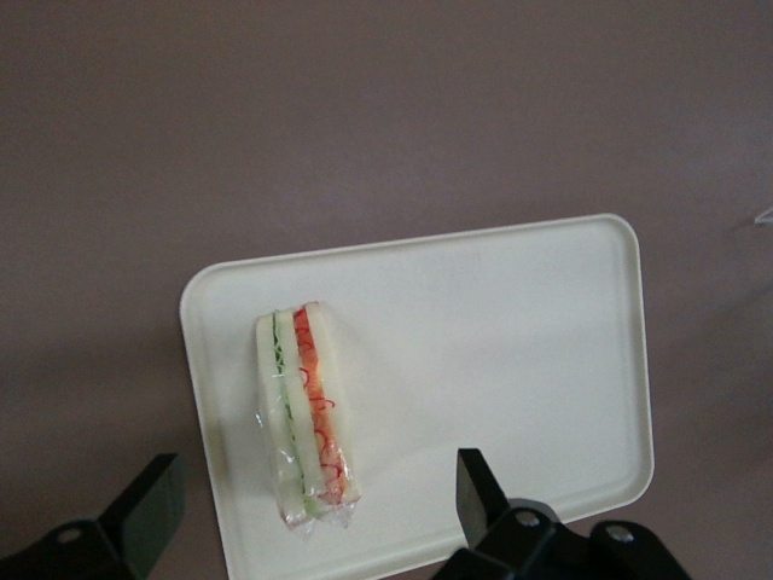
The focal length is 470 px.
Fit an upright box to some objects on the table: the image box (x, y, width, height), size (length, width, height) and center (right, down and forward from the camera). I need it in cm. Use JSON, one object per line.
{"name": "clear plastic object", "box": [256, 302, 104, 233], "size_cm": [16.5, 5.3, 10.2], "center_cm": [-5.2, 9.8, 30.8]}

